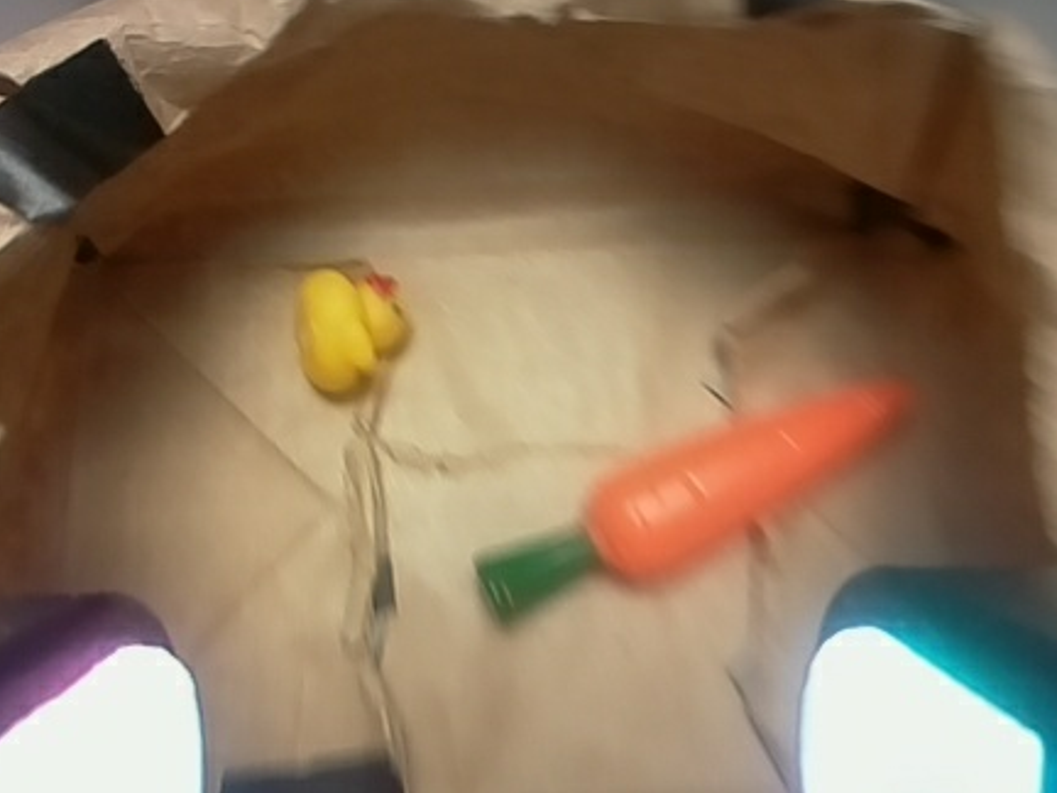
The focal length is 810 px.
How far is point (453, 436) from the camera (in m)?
0.226
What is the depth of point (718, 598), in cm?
21.2
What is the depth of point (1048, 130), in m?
0.136
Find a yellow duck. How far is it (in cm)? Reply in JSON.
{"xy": [353, 326], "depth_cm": 21.4}
